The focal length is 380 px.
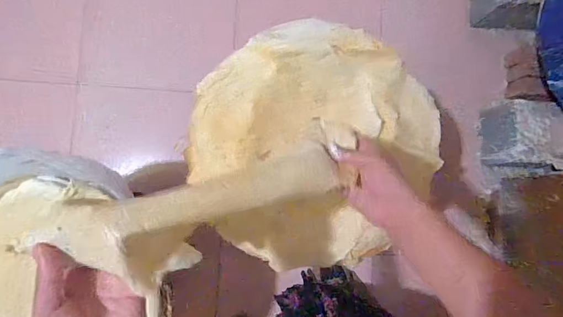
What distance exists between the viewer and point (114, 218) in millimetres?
291

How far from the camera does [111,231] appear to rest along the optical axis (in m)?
0.288

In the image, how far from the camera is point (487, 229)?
3.770 ft

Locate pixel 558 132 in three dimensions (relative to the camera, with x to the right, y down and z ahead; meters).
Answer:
(0.697, -0.064, 0.960)

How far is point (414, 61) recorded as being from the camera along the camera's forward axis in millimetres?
1328

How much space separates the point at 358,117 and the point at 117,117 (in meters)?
0.705

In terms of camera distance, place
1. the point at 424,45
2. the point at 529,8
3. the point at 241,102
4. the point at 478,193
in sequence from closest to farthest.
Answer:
the point at 241,102 < the point at 529,8 < the point at 478,193 < the point at 424,45

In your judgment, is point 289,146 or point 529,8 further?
point 529,8

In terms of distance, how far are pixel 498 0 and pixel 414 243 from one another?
100.0 centimetres

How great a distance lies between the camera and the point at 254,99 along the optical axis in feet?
2.345

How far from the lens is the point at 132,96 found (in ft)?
3.561

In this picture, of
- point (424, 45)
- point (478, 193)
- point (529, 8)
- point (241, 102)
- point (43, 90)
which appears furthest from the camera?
point (424, 45)

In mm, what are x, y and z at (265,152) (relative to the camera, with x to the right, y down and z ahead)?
(-31, -12, 732)

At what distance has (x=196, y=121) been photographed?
2.417 ft

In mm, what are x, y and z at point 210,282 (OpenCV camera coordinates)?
(-216, 377, 1164)

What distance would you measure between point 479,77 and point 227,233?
968 millimetres

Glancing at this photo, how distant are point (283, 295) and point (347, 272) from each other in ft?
0.635

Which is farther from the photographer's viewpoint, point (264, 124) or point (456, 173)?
point (456, 173)

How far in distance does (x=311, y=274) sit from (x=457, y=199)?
526 mm

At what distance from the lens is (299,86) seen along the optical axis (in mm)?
724

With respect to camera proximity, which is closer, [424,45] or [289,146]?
[289,146]

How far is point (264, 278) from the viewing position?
1.146 meters

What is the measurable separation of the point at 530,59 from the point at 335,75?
2.313ft
